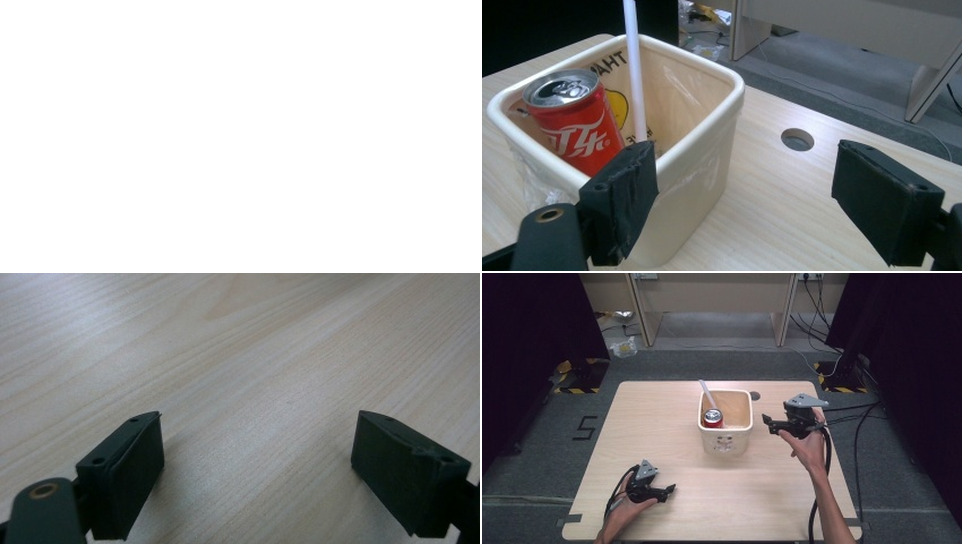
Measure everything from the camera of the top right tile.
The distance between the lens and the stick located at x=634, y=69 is 25.2 centimetres.
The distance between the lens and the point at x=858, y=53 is 201.1 centimetres.
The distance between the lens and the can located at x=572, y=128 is 19.1 centimetres.
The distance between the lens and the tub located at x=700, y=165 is 19.6 centimetres.
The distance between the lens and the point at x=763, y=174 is 33.0 centimetres.
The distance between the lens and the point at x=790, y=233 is 27.5 centimetres.
